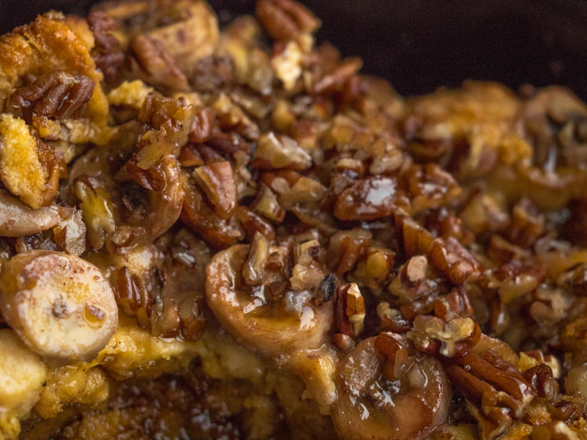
> Give me the range from the camera to the chopped pecan at (52, 96).
a. 176 mm b. 364 mm
a
> Depth to the spot at (23, 63), please.
a. 99 mm b. 326 mm c. 54 mm d. 179 mm
d
> Quick one: depth of the spot at (171, 213)?
a. 180 mm b. 37 mm c. 82 mm
a
> I'd like to know the distance between the chopped pecan at (52, 96) and the spot at (23, 63). [millimeters] No need to be exact.
12 mm
> What's the depth of the spot at (105, 245) in this frame?
a. 107 mm b. 179 mm
b
